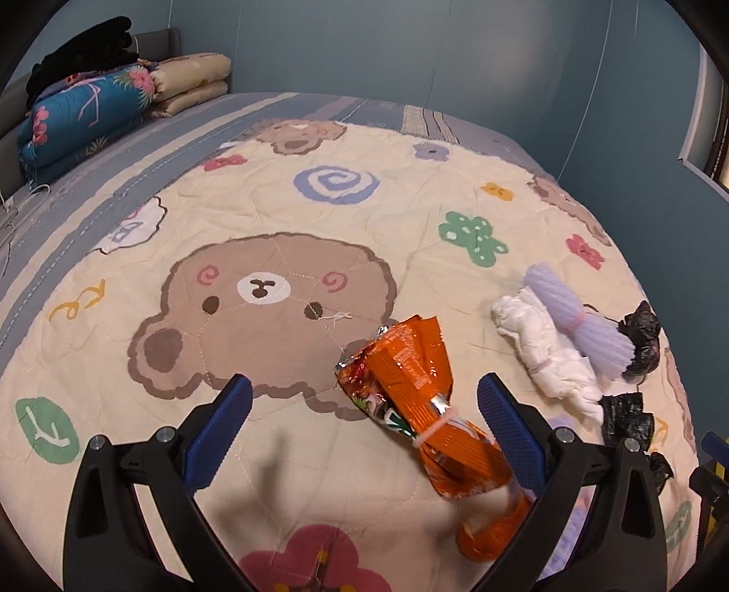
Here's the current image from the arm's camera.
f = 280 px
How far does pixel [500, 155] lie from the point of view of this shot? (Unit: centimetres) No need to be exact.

It's about 78 cm away.

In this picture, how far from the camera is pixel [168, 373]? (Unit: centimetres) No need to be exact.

I'd say 16 cm.

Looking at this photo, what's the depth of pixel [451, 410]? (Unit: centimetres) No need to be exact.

I'd say 14 cm.

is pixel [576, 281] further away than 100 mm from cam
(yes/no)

yes

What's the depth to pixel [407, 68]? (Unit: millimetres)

Around 1091 mm.

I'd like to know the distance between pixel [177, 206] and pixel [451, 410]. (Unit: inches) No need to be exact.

approx 15 in

